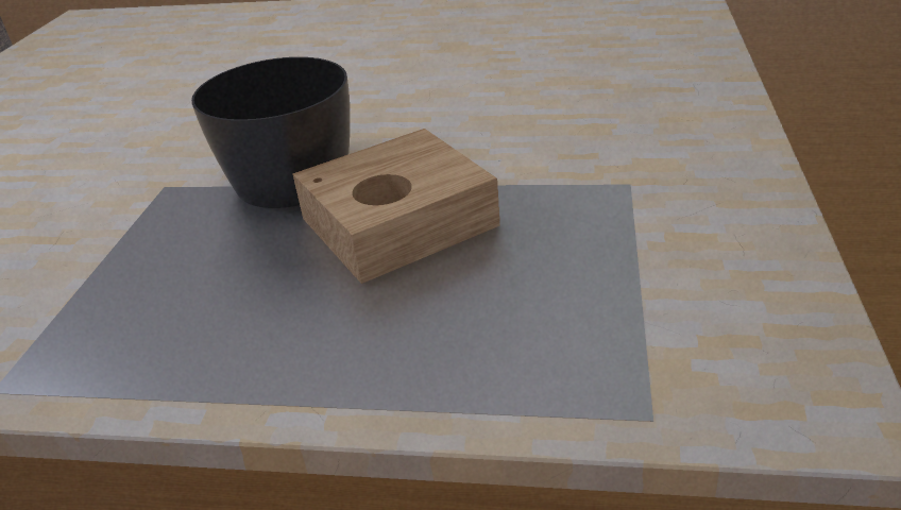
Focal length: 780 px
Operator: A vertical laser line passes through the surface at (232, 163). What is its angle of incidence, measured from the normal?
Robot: 80 degrees
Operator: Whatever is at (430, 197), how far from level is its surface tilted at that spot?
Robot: 1 degree
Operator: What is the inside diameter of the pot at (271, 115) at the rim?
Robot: 15.1 centimetres
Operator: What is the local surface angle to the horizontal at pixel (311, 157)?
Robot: 80 degrees
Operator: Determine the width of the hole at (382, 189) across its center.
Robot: 5.5 centimetres
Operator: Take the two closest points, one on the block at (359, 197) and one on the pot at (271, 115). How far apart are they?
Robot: 1.3 centimetres
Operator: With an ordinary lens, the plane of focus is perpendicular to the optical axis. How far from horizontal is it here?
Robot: 55 degrees
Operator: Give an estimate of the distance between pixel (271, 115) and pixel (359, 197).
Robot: 21.3 centimetres
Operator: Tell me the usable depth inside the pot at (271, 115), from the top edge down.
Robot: 10.3 centimetres
